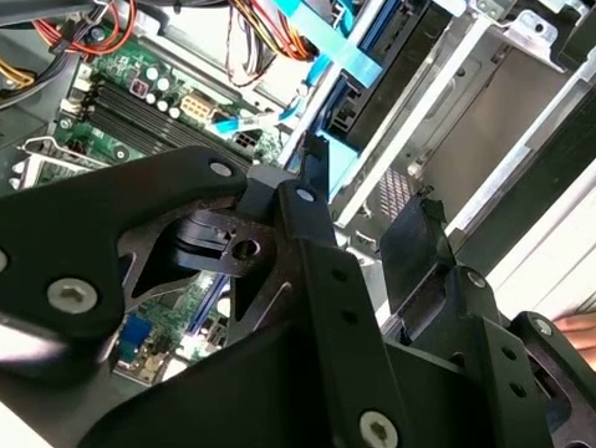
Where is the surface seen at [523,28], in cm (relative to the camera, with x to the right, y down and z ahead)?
(8.5, -7.4, 17.9)

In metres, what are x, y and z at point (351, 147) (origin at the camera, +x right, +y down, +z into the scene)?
(0.023, -0.033, 0.212)

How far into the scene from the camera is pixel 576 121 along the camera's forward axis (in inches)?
7.01

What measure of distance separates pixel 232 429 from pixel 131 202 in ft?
0.14

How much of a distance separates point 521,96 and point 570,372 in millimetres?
176

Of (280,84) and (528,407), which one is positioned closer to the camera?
(528,407)

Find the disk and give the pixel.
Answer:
[375,92]

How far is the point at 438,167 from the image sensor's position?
0.34m

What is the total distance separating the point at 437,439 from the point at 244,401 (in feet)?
0.10

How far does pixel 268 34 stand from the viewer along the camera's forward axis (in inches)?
10.59

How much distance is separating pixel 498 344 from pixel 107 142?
348 millimetres

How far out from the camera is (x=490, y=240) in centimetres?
20.4

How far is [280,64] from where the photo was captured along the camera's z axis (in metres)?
0.34

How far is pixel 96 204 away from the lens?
3.28 inches

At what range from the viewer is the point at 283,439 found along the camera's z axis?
0.07 m

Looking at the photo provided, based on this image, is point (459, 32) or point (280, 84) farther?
point (280, 84)

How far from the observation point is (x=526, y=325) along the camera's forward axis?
0.11 meters

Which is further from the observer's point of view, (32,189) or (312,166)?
(312,166)
